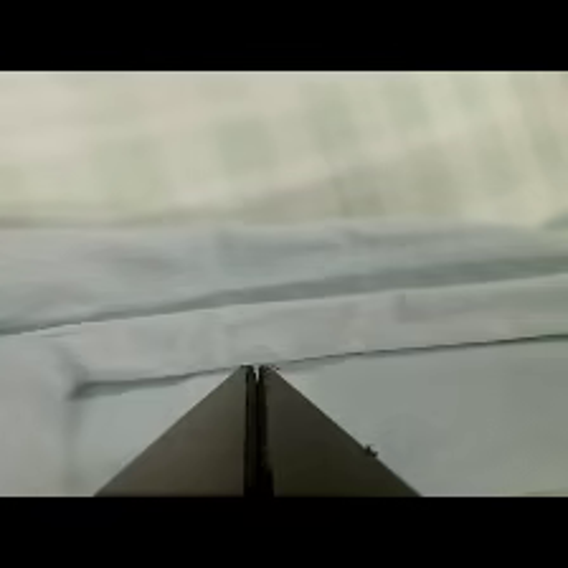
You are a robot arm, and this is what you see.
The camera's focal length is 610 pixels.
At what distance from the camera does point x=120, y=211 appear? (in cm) approximately 33.4 cm
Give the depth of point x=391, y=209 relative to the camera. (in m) approximately 0.436 m
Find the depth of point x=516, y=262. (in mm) approximately 492 mm
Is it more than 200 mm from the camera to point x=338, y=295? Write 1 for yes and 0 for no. 1
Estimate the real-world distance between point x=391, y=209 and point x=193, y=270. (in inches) approximately 6.5 in
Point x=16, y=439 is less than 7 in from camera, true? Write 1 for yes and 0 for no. 0
